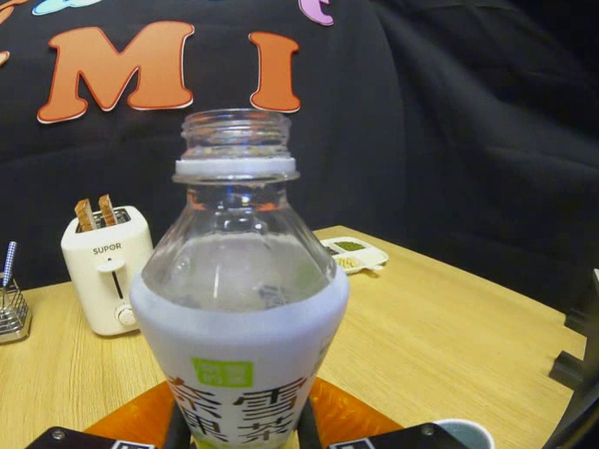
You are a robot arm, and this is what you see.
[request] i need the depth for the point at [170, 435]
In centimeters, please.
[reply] I'd estimate 6.5 centimetres.
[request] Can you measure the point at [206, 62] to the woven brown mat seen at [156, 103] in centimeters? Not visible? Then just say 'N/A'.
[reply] N/A
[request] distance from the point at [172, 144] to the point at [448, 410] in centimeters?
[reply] My estimate is 71.0 centimetres.
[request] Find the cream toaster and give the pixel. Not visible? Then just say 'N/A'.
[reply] [105, 275]
